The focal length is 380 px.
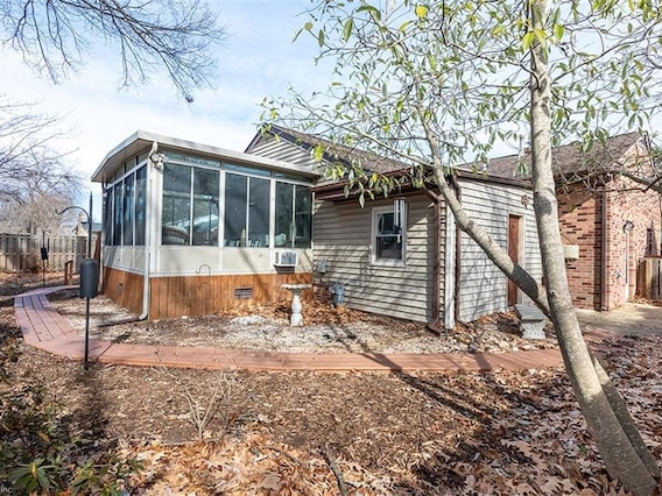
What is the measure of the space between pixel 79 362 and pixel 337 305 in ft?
15.9

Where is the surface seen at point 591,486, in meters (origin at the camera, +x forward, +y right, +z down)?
(2.26, 1.59, 1.46)

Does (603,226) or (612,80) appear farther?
(603,226)

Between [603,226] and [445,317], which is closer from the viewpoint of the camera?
[445,317]

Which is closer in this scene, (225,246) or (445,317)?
(445,317)

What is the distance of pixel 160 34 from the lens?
4.85 metres

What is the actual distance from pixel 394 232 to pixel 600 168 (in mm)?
4276

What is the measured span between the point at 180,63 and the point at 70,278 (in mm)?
11549

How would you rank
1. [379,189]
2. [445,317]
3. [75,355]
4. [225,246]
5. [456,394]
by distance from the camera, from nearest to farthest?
[379,189], [456,394], [75,355], [445,317], [225,246]

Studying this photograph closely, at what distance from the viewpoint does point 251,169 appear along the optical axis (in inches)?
324

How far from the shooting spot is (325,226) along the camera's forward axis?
9020 millimetres

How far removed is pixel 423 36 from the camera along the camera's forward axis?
9.43 feet

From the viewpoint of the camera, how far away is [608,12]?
2.00 m

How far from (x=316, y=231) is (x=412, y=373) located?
17.6 feet

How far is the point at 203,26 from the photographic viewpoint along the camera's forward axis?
5.01 meters

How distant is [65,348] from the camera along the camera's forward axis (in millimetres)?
5175

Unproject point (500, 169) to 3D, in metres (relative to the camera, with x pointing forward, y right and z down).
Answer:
(10.69, 4.86, -2.25)

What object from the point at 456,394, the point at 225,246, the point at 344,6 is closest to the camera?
the point at 344,6

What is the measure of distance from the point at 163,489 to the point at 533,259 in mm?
8493

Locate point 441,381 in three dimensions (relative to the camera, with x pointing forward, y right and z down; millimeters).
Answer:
(4176, 1227, 1482)

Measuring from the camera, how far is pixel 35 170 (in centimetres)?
713

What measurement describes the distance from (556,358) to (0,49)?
26.4 ft

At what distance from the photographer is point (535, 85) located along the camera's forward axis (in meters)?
2.18
